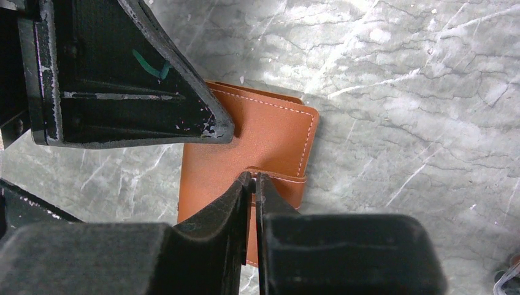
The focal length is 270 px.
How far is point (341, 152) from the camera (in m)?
0.16
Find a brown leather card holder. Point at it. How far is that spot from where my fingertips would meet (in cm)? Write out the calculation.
Where the fingertips would meet: at (254, 179), depth ≈ 14.9 cm
Brown leather card holder: at (268, 150), depth ≈ 15.6 cm
Ahead = object depth − fingertip depth = 15.6 − 14.9 = 0.7 cm
Right of the fingertips ≈ 0.8 cm
Down from the fingertips ≈ -1.6 cm
Distance = √(ahead² + right² + down²) = √(0.7² + 0.8² + (-1.6)²) = 1.9 cm
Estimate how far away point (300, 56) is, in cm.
15.2
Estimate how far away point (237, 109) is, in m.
0.15
